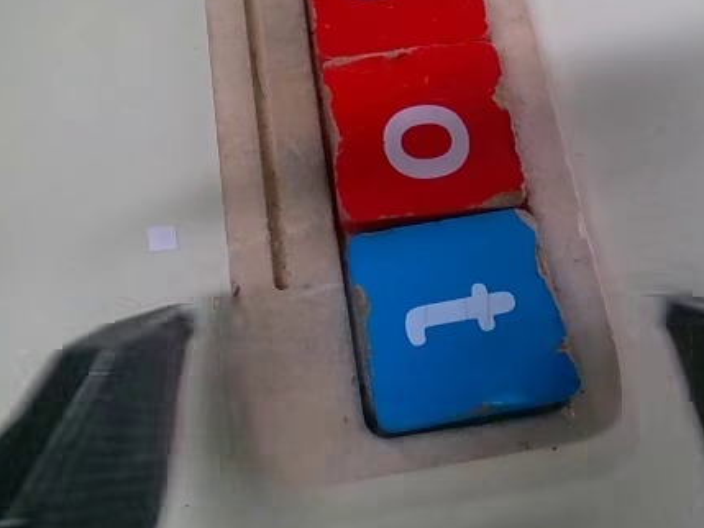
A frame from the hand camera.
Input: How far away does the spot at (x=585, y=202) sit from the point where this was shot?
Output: Around 109 mm
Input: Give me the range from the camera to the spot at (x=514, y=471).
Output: Around 98 mm
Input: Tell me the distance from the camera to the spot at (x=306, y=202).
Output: Around 109 mm
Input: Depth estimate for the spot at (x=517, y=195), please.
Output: Around 99 mm
